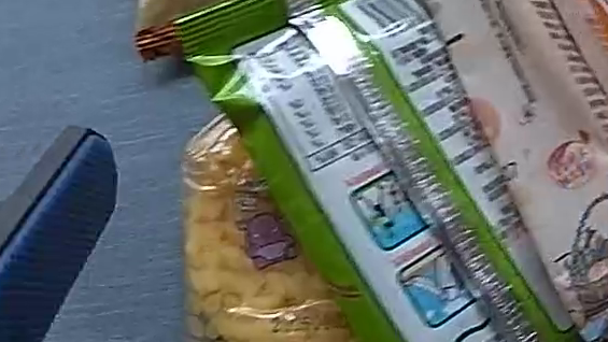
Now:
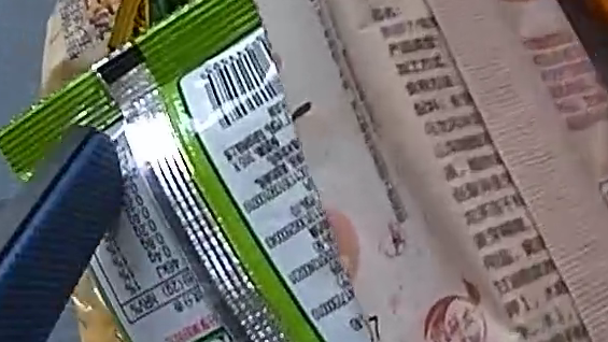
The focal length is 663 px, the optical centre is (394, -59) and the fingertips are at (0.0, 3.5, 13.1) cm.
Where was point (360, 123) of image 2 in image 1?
[504, 46]
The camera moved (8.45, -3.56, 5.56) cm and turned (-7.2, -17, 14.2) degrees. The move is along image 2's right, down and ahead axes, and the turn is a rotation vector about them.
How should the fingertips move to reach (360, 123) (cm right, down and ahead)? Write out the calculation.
In image 1: (504, 46)
Lens distortion: small
Without the rotation = (504, 46) rotated by (7.2, 17, -14.2) degrees = (734, -90)
Parallax in x = 734 - 360 = 374 px
Pixels from centre = 734 - 394 = 340 px
Depth = (focal length * move right - pixels from centre * move ahead) / parallax = (663 * 8.45 - 340 * 5.56) / 374 = (5602.35 - 1890.4) / 374 = 3711.95 / 374 = 9.9 cm
Right of the camera = (x - centre x) * depth / focal length = (360 - 394) * 9.9 / 663 = -0.5 cm
Down from the camera = (y - centre y) * depth / focal length = (123 - (-59)) * 9.9 / 663 = 2.7 cm
From the fingertips = (right, down, depth) - fingertips = (-0.5, 2.7, 9.9) - (0.0, 3.5, 13.1) = (-0.5, -0.8, -3.2) cm
Between the fingers? maybe
